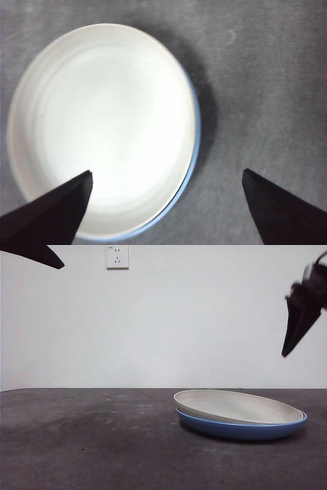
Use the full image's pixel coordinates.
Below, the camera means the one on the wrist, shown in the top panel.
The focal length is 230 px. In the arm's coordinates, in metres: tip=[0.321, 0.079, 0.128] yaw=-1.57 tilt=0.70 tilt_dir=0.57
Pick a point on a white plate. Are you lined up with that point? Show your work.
White plate: pixel (103, 127)
Going straight down, the gripper lands at: (211, 174)
Gap right in the image ≈ -0.115 m
Gap up in the image ≈ 0.049 m
Image right, in the arm's axes = (cos(yaw), sin(yaw)) = (cos(-1.57), sin(-1.57)) = (0.001, -1.000)
Image up, in the arm's axes = (-sin(yaw), cos(yaw)) = (1.000, 0.001)
Move = gap right * image right + gap up * image up = -0.115 * (0.001, -1.000) + 0.049 * (1.000, 0.001) = (0.049, 0.115) m
New position = tip + move = (0.321, 0.079) + (0.049, 0.115) = (0.370, 0.194) m
Distance to move = sqrt(0.049^2 + 0.115^2) = 0.125 m
Lined up (within 0.02 m)? 0.125 >= 0.02, so no
